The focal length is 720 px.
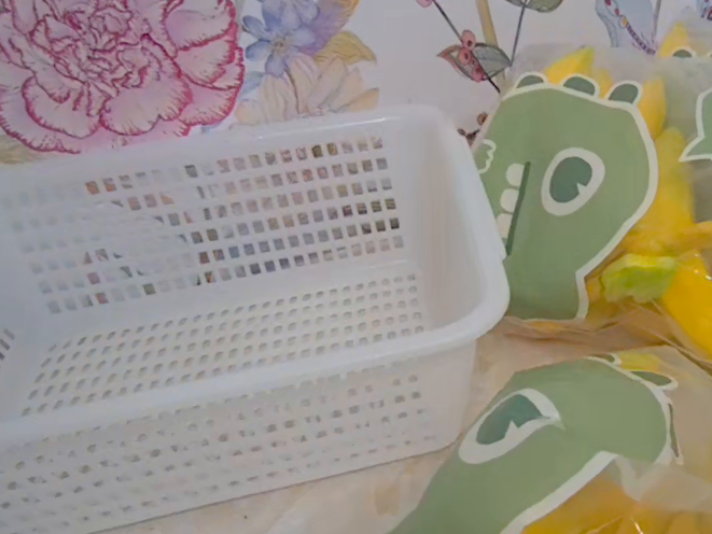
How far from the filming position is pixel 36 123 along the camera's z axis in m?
0.575

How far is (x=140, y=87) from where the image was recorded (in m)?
0.579

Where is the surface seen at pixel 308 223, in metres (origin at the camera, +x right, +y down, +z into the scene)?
(-0.027, -0.027, 0.571)

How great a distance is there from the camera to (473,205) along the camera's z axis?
419mm

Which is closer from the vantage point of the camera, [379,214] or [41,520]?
[41,520]

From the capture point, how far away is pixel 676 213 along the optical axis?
0.389 meters

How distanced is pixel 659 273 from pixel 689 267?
20 millimetres

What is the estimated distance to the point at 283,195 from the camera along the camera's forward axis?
0.566 meters

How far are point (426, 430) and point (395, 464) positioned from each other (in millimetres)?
36

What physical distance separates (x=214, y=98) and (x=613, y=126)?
29.6 centimetres

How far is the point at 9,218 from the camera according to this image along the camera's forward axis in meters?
0.575

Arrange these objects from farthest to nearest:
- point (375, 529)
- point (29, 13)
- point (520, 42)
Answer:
point (520, 42), point (29, 13), point (375, 529)

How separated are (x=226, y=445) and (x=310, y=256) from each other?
221 mm

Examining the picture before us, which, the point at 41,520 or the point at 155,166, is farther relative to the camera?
the point at 155,166

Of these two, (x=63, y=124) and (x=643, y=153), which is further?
(x=63, y=124)

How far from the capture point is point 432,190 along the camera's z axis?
0.525 meters

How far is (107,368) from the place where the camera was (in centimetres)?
54.8

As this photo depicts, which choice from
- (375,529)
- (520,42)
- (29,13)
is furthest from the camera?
(520,42)

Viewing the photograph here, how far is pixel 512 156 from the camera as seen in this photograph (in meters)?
0.449

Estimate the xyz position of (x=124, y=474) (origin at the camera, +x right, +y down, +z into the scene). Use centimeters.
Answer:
(-10.3, 9.5, 38.4)

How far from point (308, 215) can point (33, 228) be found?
0.568ft

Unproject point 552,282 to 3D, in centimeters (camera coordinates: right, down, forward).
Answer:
(11.2, 0.7, 40.6)

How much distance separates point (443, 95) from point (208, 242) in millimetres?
214
